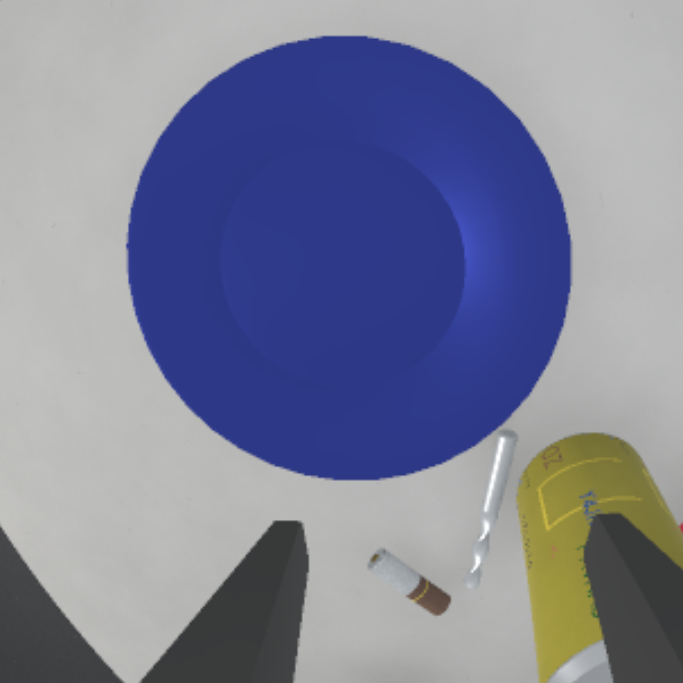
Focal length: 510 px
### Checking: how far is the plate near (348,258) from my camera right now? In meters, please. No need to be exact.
Approximately 0.21 meters.

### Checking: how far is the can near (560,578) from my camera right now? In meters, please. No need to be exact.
Approximately 0.15 meters.

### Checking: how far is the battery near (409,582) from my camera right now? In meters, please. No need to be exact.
Approximately 0.25 meters.

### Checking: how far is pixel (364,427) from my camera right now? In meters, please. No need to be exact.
Approximately 0.22 meters.

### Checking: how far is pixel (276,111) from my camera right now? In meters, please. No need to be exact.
Approximately 0.19 meters.

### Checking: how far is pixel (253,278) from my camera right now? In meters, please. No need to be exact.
Approximately 0.22 meters.

